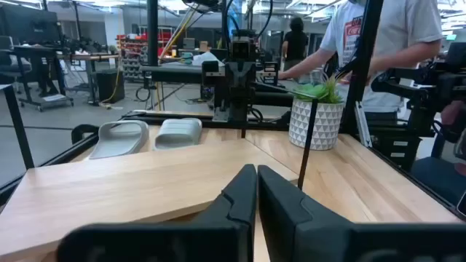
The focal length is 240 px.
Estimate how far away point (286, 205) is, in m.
0.068
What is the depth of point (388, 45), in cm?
85.9
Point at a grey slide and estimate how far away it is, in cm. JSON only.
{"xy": [124, 135], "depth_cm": 57.0}
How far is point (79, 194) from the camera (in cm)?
30.4
